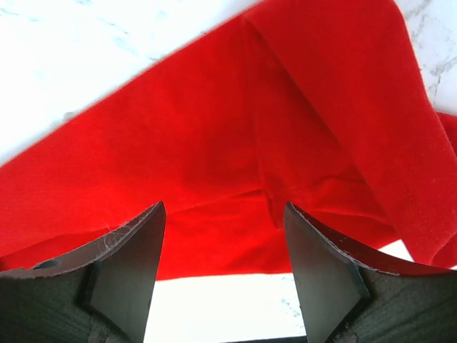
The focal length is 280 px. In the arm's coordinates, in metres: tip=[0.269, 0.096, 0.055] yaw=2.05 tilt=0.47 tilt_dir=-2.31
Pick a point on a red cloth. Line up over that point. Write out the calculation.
Red cloth: at (297, 103)
Going straight down, the gripper lands at: (232, 185)
Error right in the image ≈ 0.036 m
Error up in the image ≈ 0.050 m
Image right, in the arm's axes = (cos(yaw), sin(yaw)) = (cos(2.05), sin(2.05)) = (-0.461, 0.887)
Image up, in the arm's axes = (-sin(yaw), cos(yaw)) = (-0.887, -0.461)
Move = error right × image right + error up × image up = 0.036 × (-0.461, 0.887) + 0.050 × (-0.887, -0.461) = (-0.061, 0.009) m
Goal = tip + move = (0.269, 0.096) + (-0.061, 0.009) = (0.208, 0.105) m
Length of the move = √((-0.061)² + 0.009²) = 0.062 m
Already lined up (within 0.02 m)? 0.062 ≥ 0.02, so no
